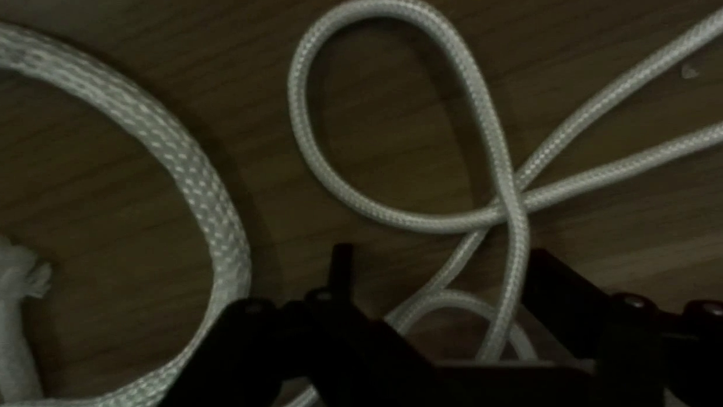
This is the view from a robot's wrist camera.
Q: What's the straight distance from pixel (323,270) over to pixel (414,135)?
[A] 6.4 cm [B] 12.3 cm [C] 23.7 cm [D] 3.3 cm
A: [A] 6.4 cm
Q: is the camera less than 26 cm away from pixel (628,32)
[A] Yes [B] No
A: [A] Yes
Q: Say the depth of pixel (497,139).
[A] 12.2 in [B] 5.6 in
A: [B] 5.6 in
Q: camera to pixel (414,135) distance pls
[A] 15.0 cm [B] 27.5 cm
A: [A] 15.0 cm
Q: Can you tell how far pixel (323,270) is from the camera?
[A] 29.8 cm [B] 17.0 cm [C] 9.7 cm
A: [B] 17.0 cm
